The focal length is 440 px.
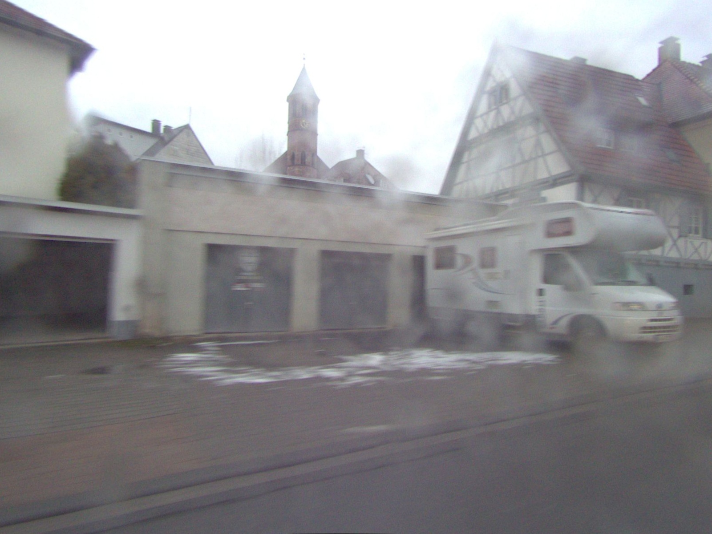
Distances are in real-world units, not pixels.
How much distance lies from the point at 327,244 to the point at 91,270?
27.4ft

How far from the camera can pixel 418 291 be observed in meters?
13.7

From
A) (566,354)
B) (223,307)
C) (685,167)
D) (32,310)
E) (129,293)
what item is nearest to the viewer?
(566,354)

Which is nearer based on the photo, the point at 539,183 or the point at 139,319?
the point at 139,319

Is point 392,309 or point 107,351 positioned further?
point 392,309

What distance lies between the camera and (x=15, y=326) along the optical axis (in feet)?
33.7

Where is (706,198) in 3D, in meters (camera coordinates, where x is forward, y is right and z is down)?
(17.06, 13.32, -2.49)

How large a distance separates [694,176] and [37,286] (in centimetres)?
2361

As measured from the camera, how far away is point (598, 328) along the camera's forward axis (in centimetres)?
815

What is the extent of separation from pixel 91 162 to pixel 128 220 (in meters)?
7.24

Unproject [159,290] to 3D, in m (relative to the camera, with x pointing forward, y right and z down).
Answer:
(9.96, -4.52, 0.52)

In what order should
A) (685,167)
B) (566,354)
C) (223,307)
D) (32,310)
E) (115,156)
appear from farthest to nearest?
(685,167), (115,156), (32,310), (223,307), (566,354)

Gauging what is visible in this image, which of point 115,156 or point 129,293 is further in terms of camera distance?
point 115,156

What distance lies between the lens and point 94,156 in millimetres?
15055

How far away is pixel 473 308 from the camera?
10924 mm

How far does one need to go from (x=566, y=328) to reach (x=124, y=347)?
910 cm

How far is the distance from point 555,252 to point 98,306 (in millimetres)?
13726

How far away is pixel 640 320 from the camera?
26.1ft

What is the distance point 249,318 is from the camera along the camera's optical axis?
1133cm

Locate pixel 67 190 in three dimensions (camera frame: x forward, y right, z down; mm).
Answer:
(14337, -9605, -2446)

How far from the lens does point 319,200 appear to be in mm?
12019

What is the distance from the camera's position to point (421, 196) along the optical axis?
13.5 metres

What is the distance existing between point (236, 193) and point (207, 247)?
1479mm
